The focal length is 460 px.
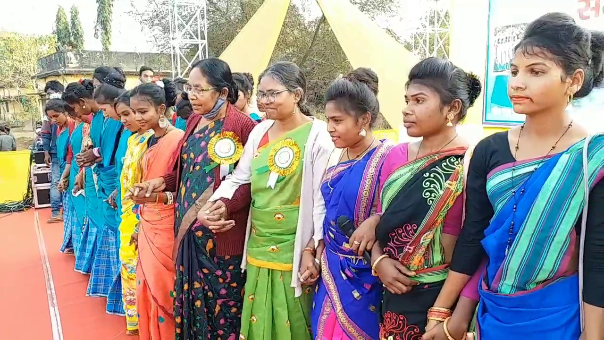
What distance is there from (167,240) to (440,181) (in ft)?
6.10

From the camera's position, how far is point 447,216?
1.53 m

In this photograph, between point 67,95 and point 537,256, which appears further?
point 67,95

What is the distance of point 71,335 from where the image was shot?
3.52m

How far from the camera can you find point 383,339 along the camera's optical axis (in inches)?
66.8

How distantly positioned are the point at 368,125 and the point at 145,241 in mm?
1668

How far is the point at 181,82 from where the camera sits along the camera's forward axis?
4551 millimetres

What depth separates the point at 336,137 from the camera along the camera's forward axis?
1.95 meters

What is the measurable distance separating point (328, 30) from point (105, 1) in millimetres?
16425

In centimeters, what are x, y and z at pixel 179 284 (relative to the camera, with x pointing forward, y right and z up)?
(255, -68, -63)

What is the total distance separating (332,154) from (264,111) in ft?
1.38

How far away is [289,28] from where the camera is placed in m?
15.6

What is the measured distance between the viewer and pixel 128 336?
344 centimetres

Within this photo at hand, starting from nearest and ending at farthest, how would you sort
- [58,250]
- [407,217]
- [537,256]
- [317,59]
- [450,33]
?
[537,256]
[407,217]
[450,33]
[58,250]
[317,59]

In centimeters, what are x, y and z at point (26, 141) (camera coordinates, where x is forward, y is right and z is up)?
(2188, -1311, 134)

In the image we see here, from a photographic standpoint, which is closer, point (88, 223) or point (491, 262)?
point (491, 262)

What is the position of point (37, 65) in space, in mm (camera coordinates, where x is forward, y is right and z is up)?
(23891, -13757, 5412)

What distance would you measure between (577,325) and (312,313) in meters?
1.20

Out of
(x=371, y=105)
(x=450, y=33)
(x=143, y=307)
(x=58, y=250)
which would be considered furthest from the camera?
(x=58, y=250)

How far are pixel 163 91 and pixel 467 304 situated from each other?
7.52ft

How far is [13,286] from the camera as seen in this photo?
4656mm

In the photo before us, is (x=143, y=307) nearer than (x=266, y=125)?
No

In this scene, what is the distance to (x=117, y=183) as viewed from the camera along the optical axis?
3.88m
